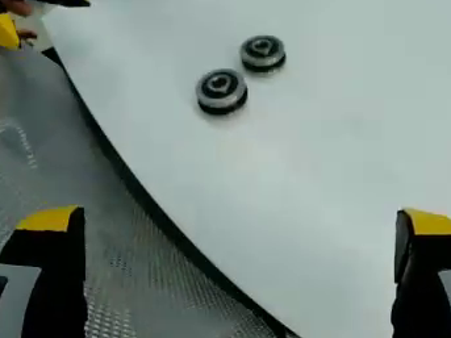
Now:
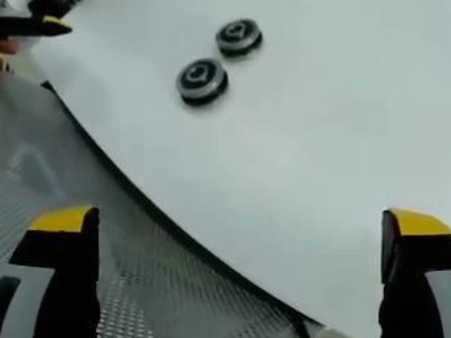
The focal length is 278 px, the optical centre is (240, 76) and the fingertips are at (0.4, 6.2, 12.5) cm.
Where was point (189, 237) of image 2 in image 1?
[184, 236]
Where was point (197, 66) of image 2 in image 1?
[219, 76]
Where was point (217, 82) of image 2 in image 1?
[238, 96]
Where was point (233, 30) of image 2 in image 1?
[259, 46]
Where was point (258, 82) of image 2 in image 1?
[277, 101]
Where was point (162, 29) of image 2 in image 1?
[184, 27]
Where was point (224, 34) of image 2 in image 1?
[249, 48]
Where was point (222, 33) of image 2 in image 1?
[247, 46]
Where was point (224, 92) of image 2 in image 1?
[242, 106]
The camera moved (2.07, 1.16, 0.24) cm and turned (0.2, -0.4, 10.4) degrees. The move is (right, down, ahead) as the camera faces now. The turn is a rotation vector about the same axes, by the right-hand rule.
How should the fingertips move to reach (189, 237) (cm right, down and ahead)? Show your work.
In image 1: (184, 236)
Lens distortion: too large to triangulate
Estimated depth ≈ 15.3 cm
Right of the camera ≈ -3.2 cm
Down from the camera ≈ 10.2 cm
Offset = (right, down, depth) − fingertips = (-3.2, 10.2, 15.3) − (0.4, 6.2, 12.5) = (-3.6, 4.0, 2.8) cm
Between the fingers? no
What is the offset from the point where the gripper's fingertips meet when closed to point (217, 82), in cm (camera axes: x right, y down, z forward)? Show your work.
In image 1: (238, 96)
Lens distortion: small
With the camera's turn undone = (238, 96) rotated by (-0.2, 0.4, -10.4) degrees = (244, 97)
Parallax in x = 244 − 217 = 27 px
Pixels from centre = 244 − 240 = 4 px
Depth = (focal length × move right − pixels from centre × move ahead) ÷ parallax = (278 × 2.07 − 4 × 0.24) ÷ 27 = (575.46 − 0.96) ÷ 27 = 574.5 ÷ 27 = 21.3 cm
Right of the camera = (x − centre x) × depth ÷ focal length = (217 − 240) × 21.3 ÷ 278 = -1.8 cm
Down from the camera = (y − centre y) × depth ÷ focal length = (82 − 76) × 21.3 ÷ 278 = 0.5 cm
Offset = (right, down, depth) − fingertips = (-1.8, 0.5, 21.3) − (0.4, 6.2, 12.5) = (-2.2, -5.7, 8.8) cm
Between the fingers? no
